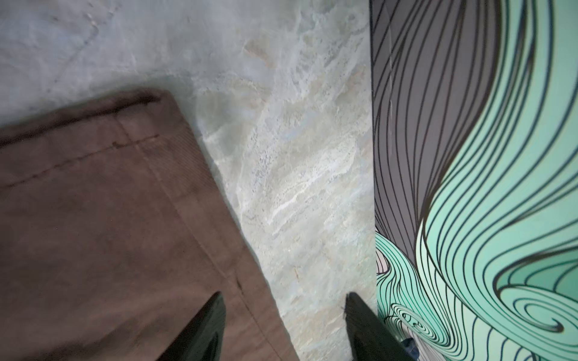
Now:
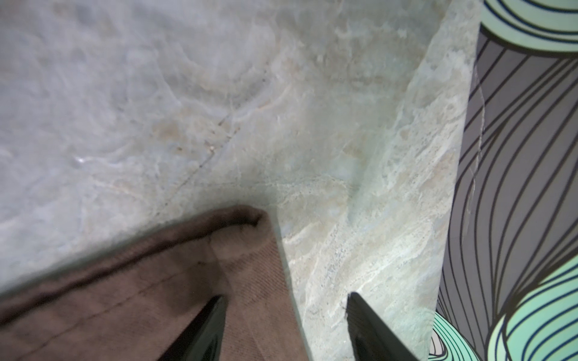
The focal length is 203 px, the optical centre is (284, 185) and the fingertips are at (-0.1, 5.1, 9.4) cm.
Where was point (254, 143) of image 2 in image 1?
[142, 25]
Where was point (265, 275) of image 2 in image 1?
[190, 169]
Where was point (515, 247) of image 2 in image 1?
[423, 155]
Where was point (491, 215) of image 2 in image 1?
[405, 131]
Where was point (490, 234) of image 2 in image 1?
[407, 148]
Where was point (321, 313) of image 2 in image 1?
[259, 219]
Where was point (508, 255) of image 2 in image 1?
[419, 164]
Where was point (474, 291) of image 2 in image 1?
[402, 206]
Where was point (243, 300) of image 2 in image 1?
[173, 192]
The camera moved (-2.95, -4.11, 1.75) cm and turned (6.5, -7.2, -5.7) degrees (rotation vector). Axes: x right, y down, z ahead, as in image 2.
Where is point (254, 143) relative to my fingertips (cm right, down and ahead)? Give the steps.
Same point in image 1: (142, 25)
Lens distortion: small
Corrected for the turn = (142, 25) rotated by (-6.5, 7.2, 5.7) degrees = (199, 58)
Parallax in y = 58 − 143 = -85 px
Pixels from centre = 58 − 185 = -127 px
Depth = (focal length × move down − pixels from centre × move ahead) / parallax = (203 × (-4.11) − (-127) × 1.75) / (-85) = (-834.33 − (-222.25)) / (-85) = -612.08 / (-85) = 7.2 cm
Right of the camera = (x − centre x) × depth / focal length = (254 − 284) × 7.2 / 203 = -1.1 cm
Down from the camera = (y − centre y) × depth / focal length = (143 − 185) × 7.2 / 203 = -1.5 cm
Offset = (right, down, depth) − fingertips = (-1.1, -1.5, 7.2) − (-0.1, 5.1, 9.4) = (-1.0, -6.6, -2.2) cm
Between the fingers? no
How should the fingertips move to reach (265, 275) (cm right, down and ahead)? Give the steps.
Same point in image 1: (190, 169)
Lens distortion: small, but non-square pixels can throw off triangulation
Depth ≈ 10.1 cm
Right of the camera ≈ -1.0 cm
Down from the camera ≈ 4.2 cm
Offset = (right, down, depth) − fingertips = (-1.0, 4.2, 10.1) − (-0.1, 5.1, 9.4) = (-0.9, -0.9, 0.7) cm
Between the fingers? maybe
